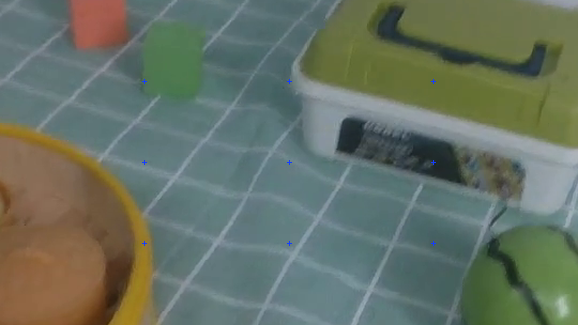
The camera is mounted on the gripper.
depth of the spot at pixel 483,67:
23 in
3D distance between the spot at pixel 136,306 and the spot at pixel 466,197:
10 in
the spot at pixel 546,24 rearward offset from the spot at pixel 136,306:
7 in
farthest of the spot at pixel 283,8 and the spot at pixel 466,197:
The spot at pixel 283,8
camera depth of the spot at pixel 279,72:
29 in
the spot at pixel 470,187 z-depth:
25 in
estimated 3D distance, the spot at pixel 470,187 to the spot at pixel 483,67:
3 in
